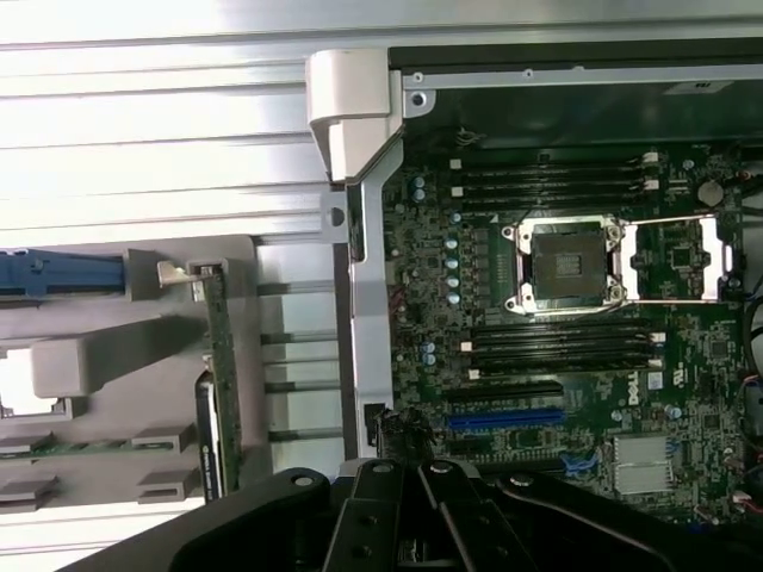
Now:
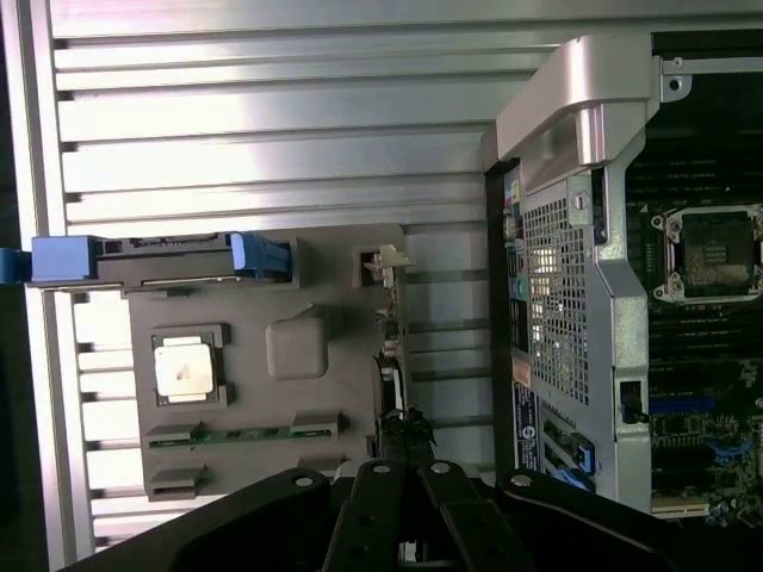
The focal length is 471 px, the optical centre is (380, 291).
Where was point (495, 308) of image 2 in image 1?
[342, 319]
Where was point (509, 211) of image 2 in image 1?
hidden
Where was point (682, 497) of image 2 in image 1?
hidden
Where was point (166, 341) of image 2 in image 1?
[9, 353]
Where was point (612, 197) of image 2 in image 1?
[368, 213]
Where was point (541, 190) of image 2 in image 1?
hidden
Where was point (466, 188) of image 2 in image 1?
[319, 199]
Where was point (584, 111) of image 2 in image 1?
[331, 127]
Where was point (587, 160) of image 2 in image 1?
[334, 176]
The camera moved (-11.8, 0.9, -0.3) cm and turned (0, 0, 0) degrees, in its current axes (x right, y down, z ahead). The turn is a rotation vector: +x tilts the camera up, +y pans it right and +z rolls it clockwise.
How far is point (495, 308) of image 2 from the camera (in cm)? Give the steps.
Same point in image 1: (342, 319)
Lens distortion: small
Without the rotation = (342, 319) rotated by (0, 0, 0) degrees = (342, 319)
Disparity in x = 342 − 495 = -153 px
Pixels from centre = 342 − 380 = -38 px
Depth = (focal length × move right − pixels from centre × move ahead) ÷ disparity = (471 × (-11.8) − (-38) × (-0.3)) ÷ (-153) = (-5557.8 − 11.4) ÷ (-153) = -5569.2 ÷ (-153) = 36.4 cm
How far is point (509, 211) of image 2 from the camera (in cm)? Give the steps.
Same point in image 1: hidden, so can't triangulate
Estimated depth ≈ 35.0 cm
